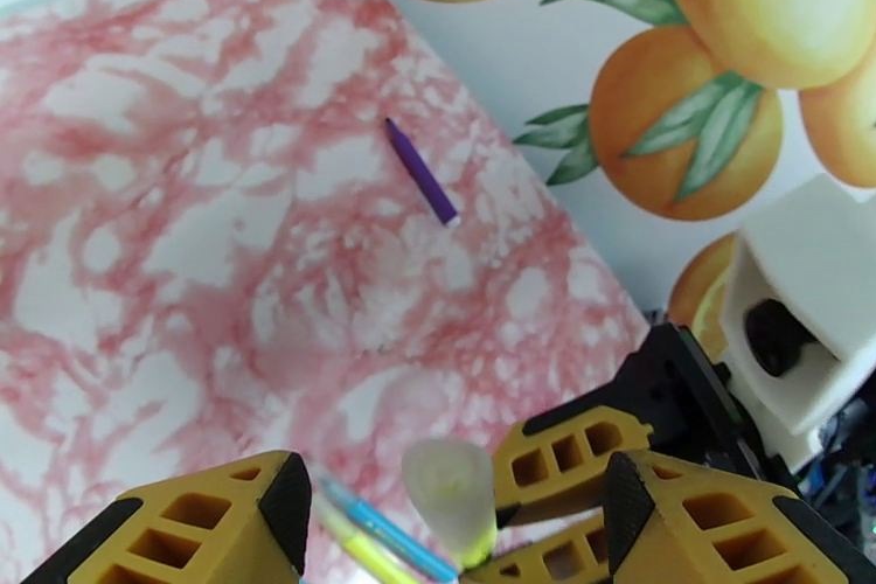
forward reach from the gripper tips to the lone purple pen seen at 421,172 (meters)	0.373
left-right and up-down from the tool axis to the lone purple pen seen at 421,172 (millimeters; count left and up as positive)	+33, -73
